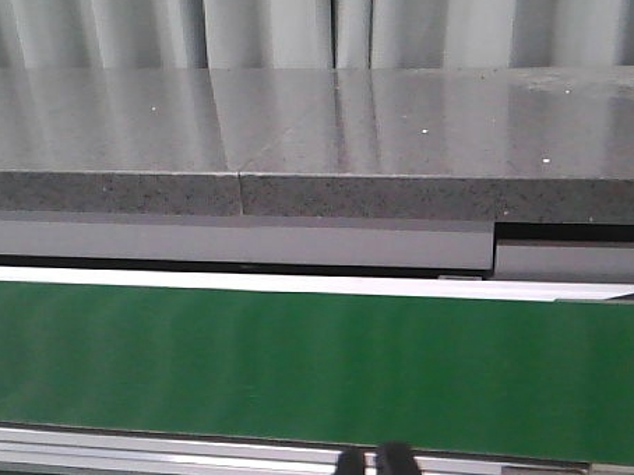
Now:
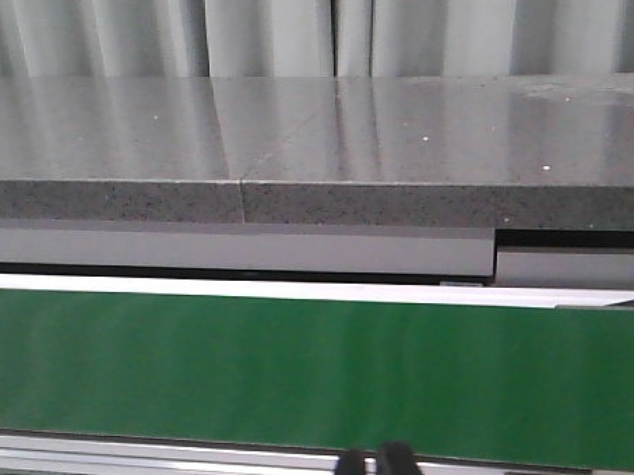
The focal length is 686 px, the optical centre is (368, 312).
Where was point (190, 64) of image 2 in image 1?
[189, 56]
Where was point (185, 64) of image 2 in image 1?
[183, 56]
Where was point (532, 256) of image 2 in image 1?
[532, 249]
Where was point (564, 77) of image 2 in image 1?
[564, 69]
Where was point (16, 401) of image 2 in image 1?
[13, 394]
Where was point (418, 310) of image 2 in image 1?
[417, 304]
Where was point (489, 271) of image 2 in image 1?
[488, 265]
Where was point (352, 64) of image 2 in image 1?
[351, 57]
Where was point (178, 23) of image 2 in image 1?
[176, 14]
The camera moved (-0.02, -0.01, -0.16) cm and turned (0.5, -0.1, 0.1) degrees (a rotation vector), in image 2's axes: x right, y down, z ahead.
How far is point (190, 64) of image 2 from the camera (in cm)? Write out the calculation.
Match in image 1: (189, 56)
Lens distortion: small
With the camera's turn undone = (189, 56) rotated by (-0.5, 0.1, -0.1) degrees = (190, 63)
Disparity in y = 63 − 64 = -1 px, too small to triangulate
Estimated depth ≈ 115.6 cm
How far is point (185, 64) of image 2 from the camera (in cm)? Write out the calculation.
Match in image 1: (183, 56)
Lens distortion: small
With the camera's turn undone = (183, 56) rotated by (-0.5, 0.1, -0.1) degrees = (184, 63)
Disparity in x = 184 − 185 = -1 px, too small to triangulate
Estimated depth ≈ 115.2 cm
